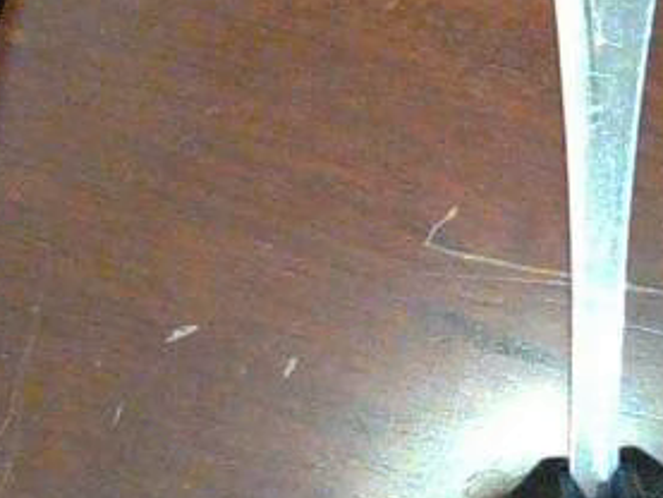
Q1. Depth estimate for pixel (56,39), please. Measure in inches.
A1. 5.2in

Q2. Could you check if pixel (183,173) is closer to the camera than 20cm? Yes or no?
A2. yes

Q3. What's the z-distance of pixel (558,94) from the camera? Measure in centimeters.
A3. 11.7cm

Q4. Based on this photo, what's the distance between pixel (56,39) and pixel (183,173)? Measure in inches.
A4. 1.0in

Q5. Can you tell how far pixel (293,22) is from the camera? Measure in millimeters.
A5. 127mm

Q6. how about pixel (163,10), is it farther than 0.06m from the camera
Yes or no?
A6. yes

